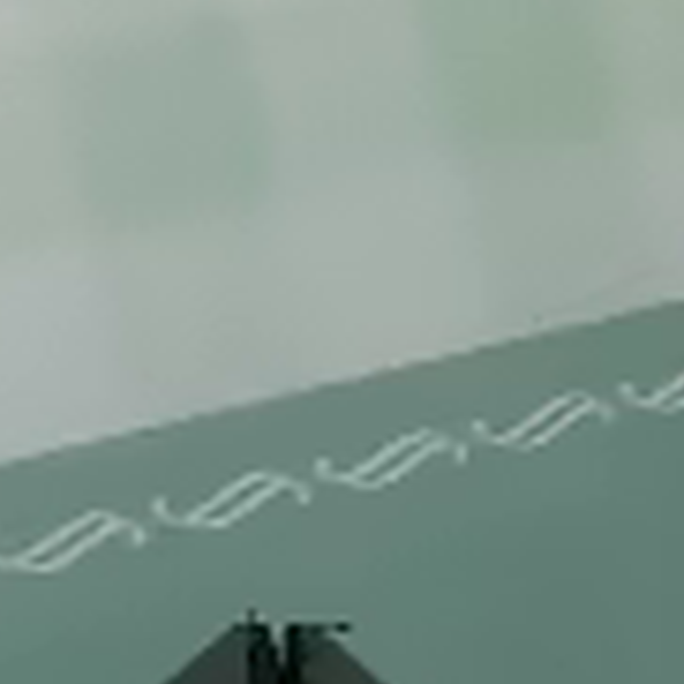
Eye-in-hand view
depth to the point at (x=417, y=326) (centimetres)	37.0
the point at (x=206, y=605) depth (from camera) (centimetres)	35.6
direct distance the point at (x=334, y=33)–the point at (x=432, y=507) (centimetres)	9.8
camera depth of the point at (x=48, y=522) (centimetres)	34.6
